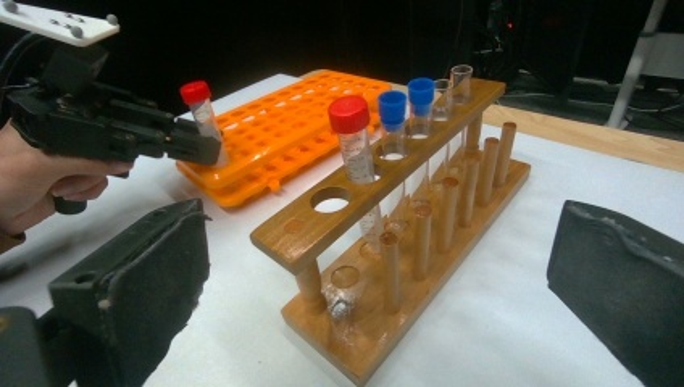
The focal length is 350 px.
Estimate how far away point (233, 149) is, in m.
0.341
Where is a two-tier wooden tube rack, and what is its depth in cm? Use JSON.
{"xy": [396, 278], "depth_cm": 19.4}
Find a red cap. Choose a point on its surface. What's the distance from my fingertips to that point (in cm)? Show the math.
Where the fingertips would meet: at (369, 213), depth ≈ 11.2 cm
Red cap: at (347, 108), depth ≈ 17.5 cm
Ahead = object depth - fingertip depth = 17.5 - 11.2 = 6.3 cm
Right of the fingertips ≈ -0.6 cm
Down from the fingertips ≈ -4.9 cm
Straight-line distance = √(ahead² + right² + down²) = √(6.3² + (-0.6)² + (-4.9)²) = 8.0 cm
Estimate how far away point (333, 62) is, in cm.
169.2
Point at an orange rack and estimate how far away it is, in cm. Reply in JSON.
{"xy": [278, 136], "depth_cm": 35.8}
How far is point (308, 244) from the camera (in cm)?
16.9
